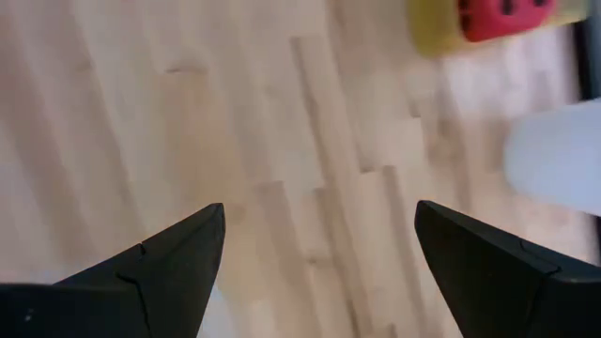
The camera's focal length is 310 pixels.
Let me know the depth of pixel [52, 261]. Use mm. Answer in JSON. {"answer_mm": 255}
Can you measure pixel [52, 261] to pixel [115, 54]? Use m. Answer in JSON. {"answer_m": 0.18}
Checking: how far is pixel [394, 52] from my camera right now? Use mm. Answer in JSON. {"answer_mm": 340}
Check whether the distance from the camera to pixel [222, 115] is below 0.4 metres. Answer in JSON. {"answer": true}
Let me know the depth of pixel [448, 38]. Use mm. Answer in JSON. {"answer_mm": 297}
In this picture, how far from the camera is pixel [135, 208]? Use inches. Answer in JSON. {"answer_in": 11}
